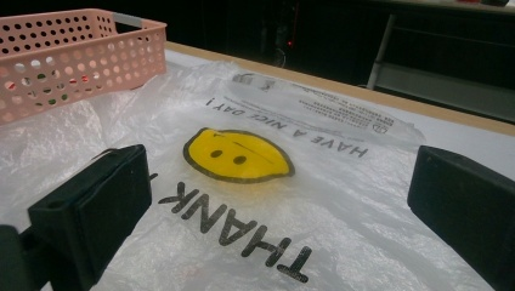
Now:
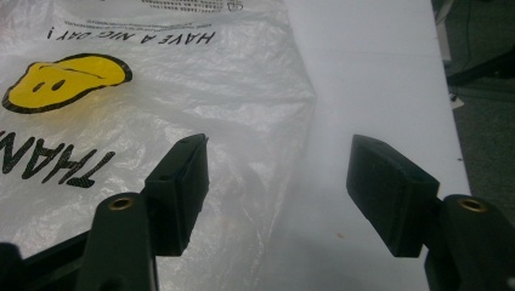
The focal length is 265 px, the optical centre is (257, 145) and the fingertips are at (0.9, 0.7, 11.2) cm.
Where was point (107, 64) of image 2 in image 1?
[270, 149]
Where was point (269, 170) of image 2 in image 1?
out of view
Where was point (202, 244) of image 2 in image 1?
out of view
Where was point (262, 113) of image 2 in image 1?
[442, 251]
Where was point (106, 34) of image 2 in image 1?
[261, 118]
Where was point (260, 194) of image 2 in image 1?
out of view
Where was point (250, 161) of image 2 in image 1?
out of view
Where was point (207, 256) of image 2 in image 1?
out of view
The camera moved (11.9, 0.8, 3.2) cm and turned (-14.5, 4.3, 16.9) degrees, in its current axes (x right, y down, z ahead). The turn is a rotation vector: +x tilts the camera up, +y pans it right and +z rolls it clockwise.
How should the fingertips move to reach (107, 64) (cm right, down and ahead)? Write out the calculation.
Same point in image 1: (270, 149)
Lens distortion: small
Corrected for the turn = (270, 149) rotated by (14.5, -4.3, -16.9) degrees = (241, 81)
Parallax in x = 241 - 107 = 134 px
Pixels from centre = 241 - 257 = -16 px
Depth = (focal length × move right - pixels from centre × move ahead) / parallax = (265 × 11.9 - (-16) × 3.2) / 134 = (3153.5 - (-51.2)) / 134 = 3204.7 / 134 = 23.9 cm
Right of the camera = (x - centre x) × depth / focal length = (107 - 257) × 23.9 / 265 = -13.5 cm
Down from the camera = (y - centre y) × depth / focal length = (64 - 145) × 23.9 / 265 = -7.3 cm
Offset = (right, down, depth) - fingertips = (-13.5, -7.3, 23.9) - (0.9, 0.7, 11.2) = (-14.4, -8.0, 12.7) cm
Between the fingers? no
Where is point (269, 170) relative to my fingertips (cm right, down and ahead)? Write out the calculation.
Same point in image 1: out of view, so can't triangulate
Depth by eye ≈ 14.5 cm
Right of the camera = (x - centre x) × depth / focal length = (269 - 257) × 14.5 / 265 = 0.7 cm
Down from the camera = (y - centre y) × depth / focal length = (170 - 145) × 14.5 / 265 = 1.4 cm
Offset = (right, down, depth) - fingertips = (0.7, 1.4, 14.5) - (0.9, 0.7, 11.2) = (-0.2, 0.7, 3.3) cm
Between the fingers? no
